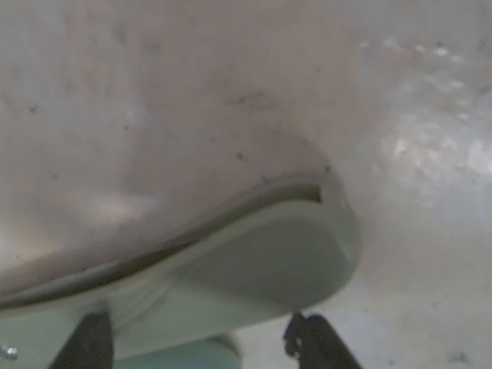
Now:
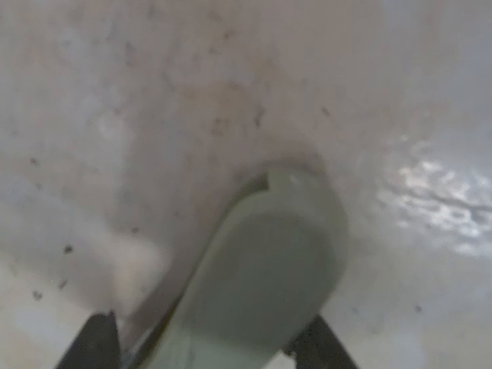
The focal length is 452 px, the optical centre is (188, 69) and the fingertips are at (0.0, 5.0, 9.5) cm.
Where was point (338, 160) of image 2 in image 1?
[215, 2]
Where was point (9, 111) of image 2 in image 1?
out of view
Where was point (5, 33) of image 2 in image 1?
out of view
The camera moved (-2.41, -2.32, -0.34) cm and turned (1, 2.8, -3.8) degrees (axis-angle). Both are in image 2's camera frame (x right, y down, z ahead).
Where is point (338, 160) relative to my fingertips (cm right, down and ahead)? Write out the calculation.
Match in image 1: (215, 2)
Lens distortion: small
Corrected for the turn = (215, 2) rotated by (-1, -2.8, 3.8) degrees = (197, 11)
Shift in y = 11 - 160 = -149 px
Pixels from centre = 11 - 69 = -58 px
Depth = (focal length * move down - pixels from centre * move ahead) / shift = (452 * (-2.32) - (-58) * (-0.34)) / (-149) = (-1048.64 - 19.72) / (-149) = -1068.36 / (-149) = 7.2 cm
Right of the camera = (x - centre x) * depth / focal length = (338 - 188) * 7.2 / 452 = 2.4 cm
Down from the camera = (y - centre y) * depth / focal length = (160 - 69) * 7.2 / 452 = 1.4 cm
From the fingertips = (right, down, depth) - fingertips = (2.4, 1.4, 7.2) - (0.0, 5.0, 9.5) = (2.4, -3.6, -2.3) cm
Between the fingers? no
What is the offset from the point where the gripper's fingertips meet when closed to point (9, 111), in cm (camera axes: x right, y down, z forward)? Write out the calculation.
Match in image 1: out of view, so can't triangulate
Depth by eye ~ 8.2 cm
Right of the camera = (x - centre x) * depth / focal length = (9 - 188) * 8.2 / 452 = -3.2 cm
Down from the camera = (y - centre y) * depth / focal length = (111 - 69) * 8.2 / 452 = 0.8 cm
From the fingertips = (right, down, depth) - fingertips = (-3.2, 0.8, 8.2) - (0.0, 5.0, 9.5) = (-3.2, -4.2, -1.3) cm
Between the fingers? no
